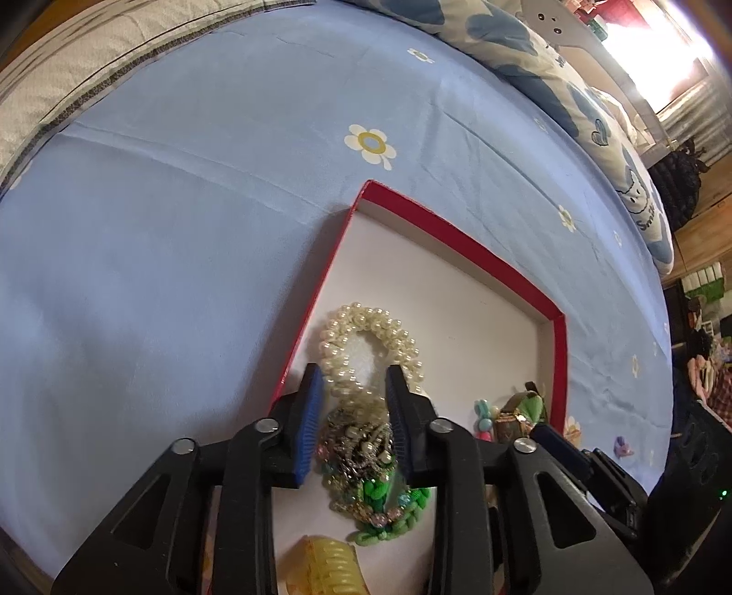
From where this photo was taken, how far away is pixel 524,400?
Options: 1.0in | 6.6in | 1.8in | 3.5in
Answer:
6.6in
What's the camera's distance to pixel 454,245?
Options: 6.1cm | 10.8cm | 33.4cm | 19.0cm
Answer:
19.0cm
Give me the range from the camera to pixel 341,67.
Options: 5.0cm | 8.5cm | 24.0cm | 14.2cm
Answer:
24.0cm
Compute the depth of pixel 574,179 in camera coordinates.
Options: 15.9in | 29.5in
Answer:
15.9in
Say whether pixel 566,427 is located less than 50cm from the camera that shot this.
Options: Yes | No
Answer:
Yes
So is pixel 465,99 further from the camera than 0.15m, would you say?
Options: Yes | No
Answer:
Yes
